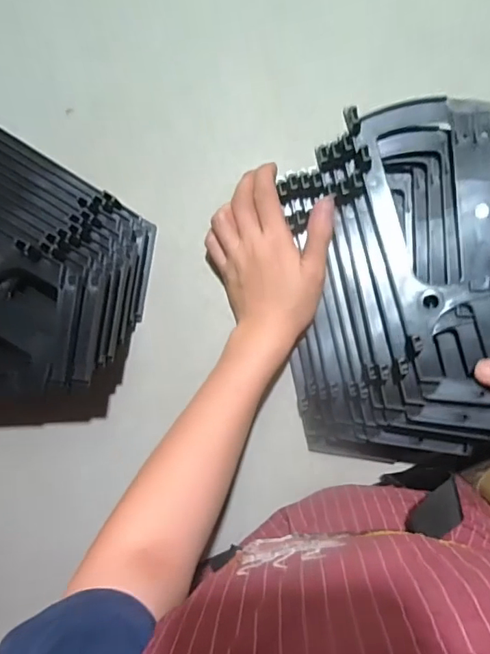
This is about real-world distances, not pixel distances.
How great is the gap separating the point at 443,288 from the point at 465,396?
9.5 centimetres

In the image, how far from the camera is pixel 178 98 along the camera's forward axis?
0.54 metres

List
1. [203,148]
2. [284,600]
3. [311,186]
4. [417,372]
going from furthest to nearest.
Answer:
[203,148] → [311,186] → [417,372] → [284,600]

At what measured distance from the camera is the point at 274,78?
0.53 metres

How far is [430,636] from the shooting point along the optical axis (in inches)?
7.05

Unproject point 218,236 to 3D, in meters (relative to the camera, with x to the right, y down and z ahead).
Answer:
(-0.023, -0.075, 0.479)

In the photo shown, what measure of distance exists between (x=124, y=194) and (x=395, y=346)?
0.30m

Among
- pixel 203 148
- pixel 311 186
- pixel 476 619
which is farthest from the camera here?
pixel 203 148

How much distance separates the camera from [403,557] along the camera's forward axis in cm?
24.6

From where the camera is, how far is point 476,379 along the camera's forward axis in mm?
404

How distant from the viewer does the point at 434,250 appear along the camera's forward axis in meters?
0.45

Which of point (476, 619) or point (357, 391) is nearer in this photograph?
point (476, 619)

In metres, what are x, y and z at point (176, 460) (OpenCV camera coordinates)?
(-0.051, 0.105, 0.358)

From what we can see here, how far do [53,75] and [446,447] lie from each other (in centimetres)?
52.1

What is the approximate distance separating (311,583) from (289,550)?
2.57 inches

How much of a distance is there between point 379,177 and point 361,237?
4.9 cm

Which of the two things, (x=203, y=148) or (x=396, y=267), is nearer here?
(x=396, y=267)

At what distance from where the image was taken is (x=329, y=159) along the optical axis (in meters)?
0.46

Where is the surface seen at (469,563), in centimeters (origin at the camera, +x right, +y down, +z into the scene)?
(12.1, 12.7, 23.4)

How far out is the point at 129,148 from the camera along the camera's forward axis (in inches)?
21.04

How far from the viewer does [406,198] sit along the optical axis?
47.2 cm

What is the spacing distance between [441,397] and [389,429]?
54 mm

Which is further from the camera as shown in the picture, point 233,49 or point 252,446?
point 233,49
